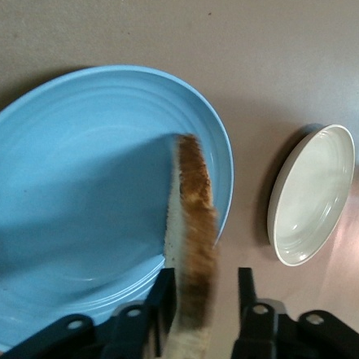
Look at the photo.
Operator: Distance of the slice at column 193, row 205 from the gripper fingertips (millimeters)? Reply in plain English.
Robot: Distance from the claw tips to the slice at column 193, row 205 is estimated at 44 mm.
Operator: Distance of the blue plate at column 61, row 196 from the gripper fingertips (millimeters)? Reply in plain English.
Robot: Distance from the claw tips to the blue plate at column 61, row 196 is estimated at 109 mm.
